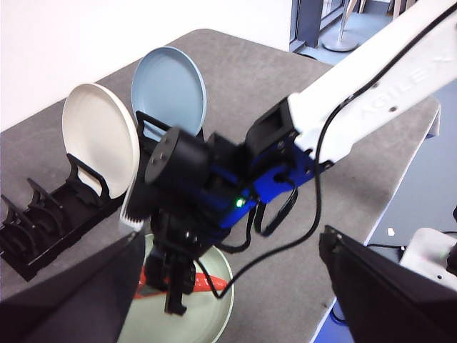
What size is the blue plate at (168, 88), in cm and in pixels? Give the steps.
Real size ≈ 14.3 cm
Edge pixels: (160, 120), (184, 53)
Size in pixels = sqrt((184 - 160)^2 + (120 - 53)^2) = 71 px
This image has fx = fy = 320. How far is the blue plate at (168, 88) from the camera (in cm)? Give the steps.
Distance = focal length * real size / size in pixels = 320 * 14.3 / 71 = 64.5 cm
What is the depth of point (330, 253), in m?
0.122
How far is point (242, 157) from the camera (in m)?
0.315
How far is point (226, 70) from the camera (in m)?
0.908
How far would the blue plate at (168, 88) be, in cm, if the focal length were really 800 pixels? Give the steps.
Distance = focal length * real size / size in pixels = 800 * 14.3 / 71 = 161.1 cm
